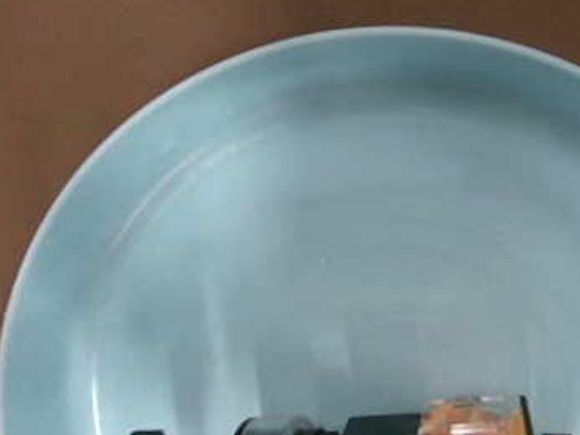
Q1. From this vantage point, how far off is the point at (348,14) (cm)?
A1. 15.3

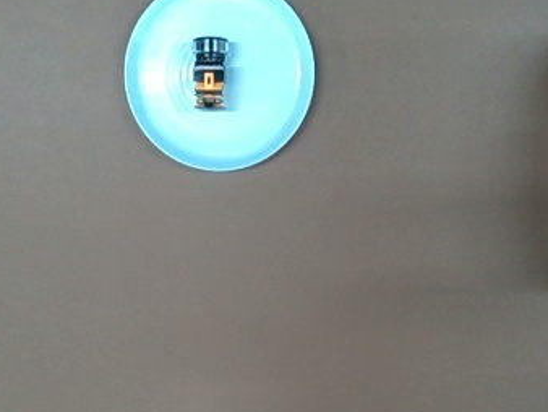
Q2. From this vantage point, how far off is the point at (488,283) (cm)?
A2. 66.1

